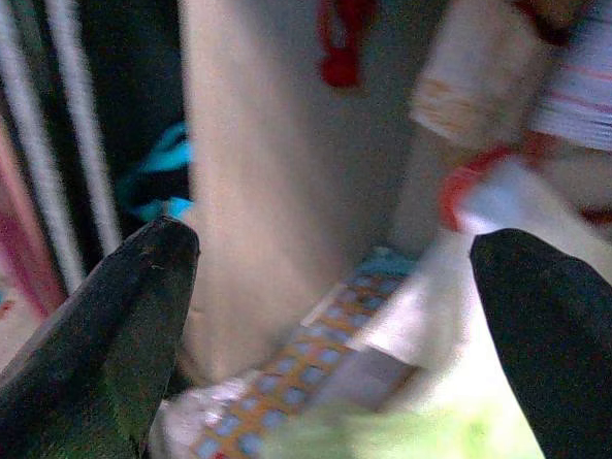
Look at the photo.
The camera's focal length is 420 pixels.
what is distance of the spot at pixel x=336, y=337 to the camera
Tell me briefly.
593 mm, roughly.

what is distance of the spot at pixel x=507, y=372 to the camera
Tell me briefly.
86 mm, roughly.

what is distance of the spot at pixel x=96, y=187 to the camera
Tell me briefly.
326 mm, roughly.

